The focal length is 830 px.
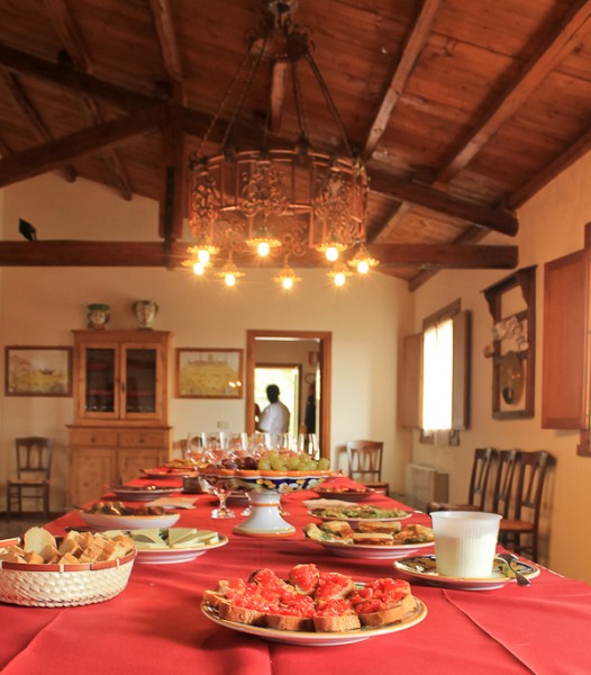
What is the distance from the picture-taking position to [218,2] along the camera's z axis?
495 cm

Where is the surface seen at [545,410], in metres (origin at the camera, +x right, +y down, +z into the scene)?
(1.50, 0.43, 4.98)

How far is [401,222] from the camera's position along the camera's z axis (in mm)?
7270

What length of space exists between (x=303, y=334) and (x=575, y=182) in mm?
4407

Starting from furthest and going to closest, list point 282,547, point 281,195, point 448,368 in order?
point 448,368 > point 281,195 > point 282,547

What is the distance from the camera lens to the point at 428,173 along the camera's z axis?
6008 millimetres

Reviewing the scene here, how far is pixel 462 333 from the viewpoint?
22.7 ft

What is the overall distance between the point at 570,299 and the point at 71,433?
5.33 m

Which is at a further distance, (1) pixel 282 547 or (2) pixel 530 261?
(2) pixel 530 261

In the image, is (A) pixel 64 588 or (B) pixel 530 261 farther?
(B) pixel 530 261

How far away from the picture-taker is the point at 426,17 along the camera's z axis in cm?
405

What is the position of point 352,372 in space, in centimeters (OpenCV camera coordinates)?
(61, 38, 892)

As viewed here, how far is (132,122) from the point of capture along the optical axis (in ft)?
21.2

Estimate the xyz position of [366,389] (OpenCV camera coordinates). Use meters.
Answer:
(0.77, 0.56, 8.95)

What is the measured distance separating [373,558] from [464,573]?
0.36m

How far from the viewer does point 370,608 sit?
117 cm

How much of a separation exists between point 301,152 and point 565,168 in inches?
76.9

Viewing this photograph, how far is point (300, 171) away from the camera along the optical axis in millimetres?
7055

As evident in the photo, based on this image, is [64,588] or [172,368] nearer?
[64,588]

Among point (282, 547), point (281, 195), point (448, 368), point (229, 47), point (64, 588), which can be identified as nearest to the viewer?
point (64, 588)

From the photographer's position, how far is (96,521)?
2.00 m

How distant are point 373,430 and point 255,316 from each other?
5.76ft

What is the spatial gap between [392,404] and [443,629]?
7.77 m
